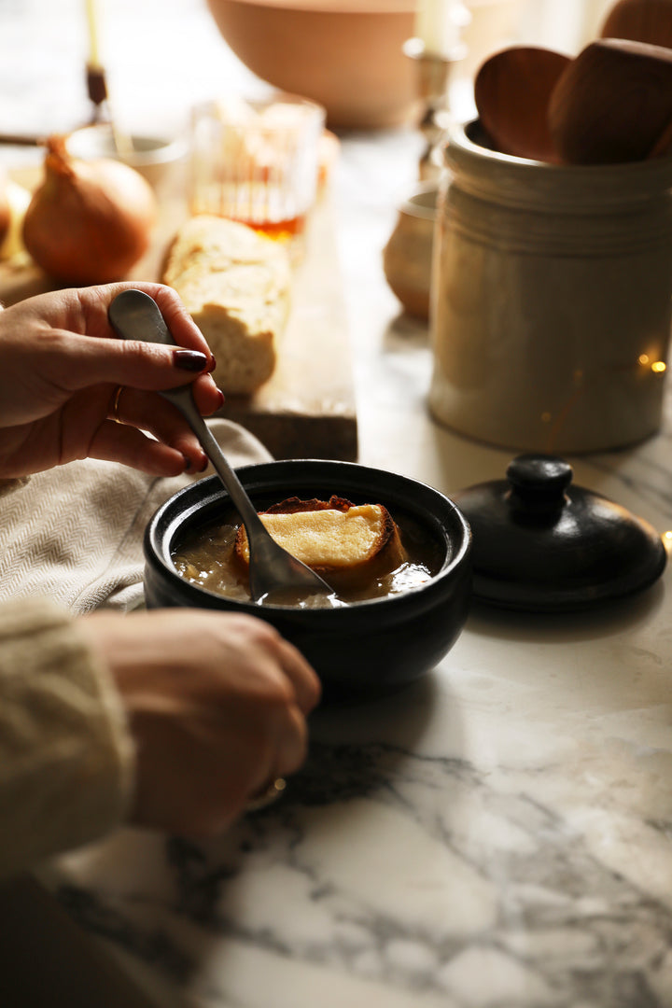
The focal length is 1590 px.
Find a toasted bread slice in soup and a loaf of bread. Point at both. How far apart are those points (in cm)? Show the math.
Toasted bread slice in soup: at (332, 539), depth ≈ 66.4 cm
Loaf of bread: at (232, 294), depth ≈ 89.3 cm
Difference across the image ≈ 14.4 cm
Depth difference = 89.3 − 66.4 = 22.9 cm
Total distance = √(difference across the image² + depth difference²) = √(14.4² + 22.9²) = 27.1 cm
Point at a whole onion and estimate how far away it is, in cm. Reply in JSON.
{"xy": [88, 217], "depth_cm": 96.7}
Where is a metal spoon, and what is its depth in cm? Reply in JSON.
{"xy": [262, 544], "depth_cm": 65.5}
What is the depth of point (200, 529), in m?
0.688
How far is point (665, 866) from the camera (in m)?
0.601
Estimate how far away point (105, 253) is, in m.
0.983
